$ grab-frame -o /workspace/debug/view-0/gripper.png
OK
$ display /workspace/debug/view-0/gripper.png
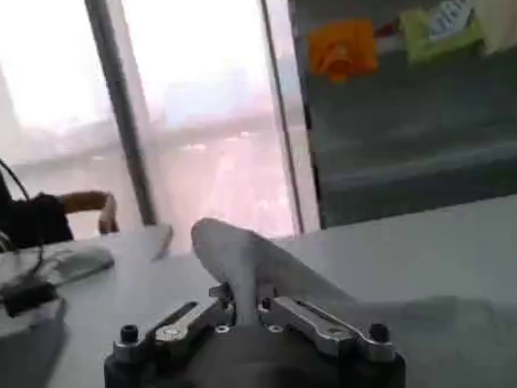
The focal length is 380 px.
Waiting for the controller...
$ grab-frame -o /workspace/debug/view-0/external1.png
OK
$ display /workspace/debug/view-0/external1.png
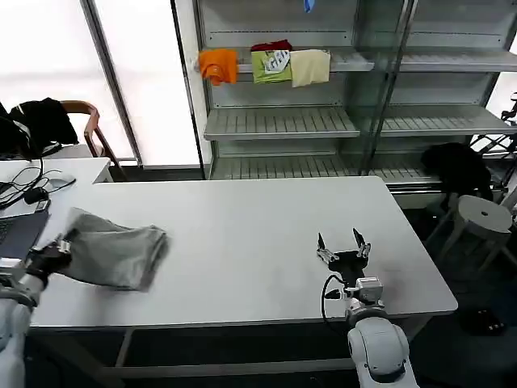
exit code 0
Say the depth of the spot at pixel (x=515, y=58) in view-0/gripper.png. The camera sees the spot at pixel (x=515, y=58) in view-0/gripper.png at a depth of 1.46 m.
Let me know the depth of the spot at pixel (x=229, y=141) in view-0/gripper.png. The camera depth at the spot at pixel (x=229, y=141) in view-0/gripper.png is 1.69 m.
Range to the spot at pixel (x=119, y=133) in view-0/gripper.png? Relative to the camera, the spot at pixel (x=119, y=133) in view-0/gripper.png sits at a depth of 1.67 m.
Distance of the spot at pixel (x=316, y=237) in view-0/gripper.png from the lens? Seen from the camera, the spot at pixel (x=316, y=237) in view-0/gripper.png lies at a depth of 0.60 m.
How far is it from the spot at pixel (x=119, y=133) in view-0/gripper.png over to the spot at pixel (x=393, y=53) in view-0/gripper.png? The 3D distance between the spot at pixel (x=119, y=133) in view-0/gripper.png and the spot at pixel (x=393, y=53) in view-0/gripper.png comes to 1.17 m.
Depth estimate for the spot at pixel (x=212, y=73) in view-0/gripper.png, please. The camera is separated from the spot at pixel (x=212, y=73) in view-0/gripper.png by 1.61 m.
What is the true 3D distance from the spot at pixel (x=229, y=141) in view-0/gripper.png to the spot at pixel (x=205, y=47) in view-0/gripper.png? From the spot at pixel (x=229, y=141) in view-0/gripper.png to the spot at pixel (x=205, y=47) in view-0/gripper.png it is 0.41 m.
